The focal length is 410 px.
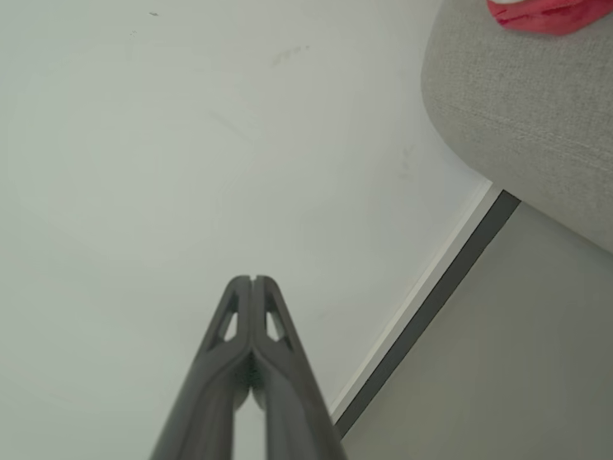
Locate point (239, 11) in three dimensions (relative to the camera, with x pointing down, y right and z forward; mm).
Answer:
(-263, -83, 494)

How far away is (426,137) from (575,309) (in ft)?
0.982

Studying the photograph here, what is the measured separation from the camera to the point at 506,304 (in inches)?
25.30

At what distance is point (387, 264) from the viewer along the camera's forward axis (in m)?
0.682

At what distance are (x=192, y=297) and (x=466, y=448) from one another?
482 millimetres

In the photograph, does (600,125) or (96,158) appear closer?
(600,125)

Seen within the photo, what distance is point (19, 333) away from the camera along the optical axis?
23.97 inches

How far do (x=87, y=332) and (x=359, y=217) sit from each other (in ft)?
1.609

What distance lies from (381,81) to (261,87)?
0.160m

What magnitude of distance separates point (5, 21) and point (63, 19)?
68 millimetres

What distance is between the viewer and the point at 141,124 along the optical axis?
0.521 m

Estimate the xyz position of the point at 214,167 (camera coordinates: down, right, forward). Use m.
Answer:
(-0.089, -0.132, 0.563)

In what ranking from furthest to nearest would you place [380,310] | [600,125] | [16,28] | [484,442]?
[380,310] → [484,442] → [16,28] → [600,125]

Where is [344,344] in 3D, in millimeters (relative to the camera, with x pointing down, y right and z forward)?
(211, 66, 737)

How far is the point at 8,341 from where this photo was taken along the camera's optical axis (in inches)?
24.07

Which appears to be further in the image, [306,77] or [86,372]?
[86,372]

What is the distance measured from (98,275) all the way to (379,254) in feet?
1.483

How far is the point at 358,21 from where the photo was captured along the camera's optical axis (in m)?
0.525

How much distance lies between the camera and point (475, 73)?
323 mm

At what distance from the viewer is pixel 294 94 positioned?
1.790 feet

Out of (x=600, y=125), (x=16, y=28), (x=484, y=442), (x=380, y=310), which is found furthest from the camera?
(x=380, y=310)

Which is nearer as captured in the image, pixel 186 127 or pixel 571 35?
pixel 571 35

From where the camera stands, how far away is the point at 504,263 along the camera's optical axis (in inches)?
26.59
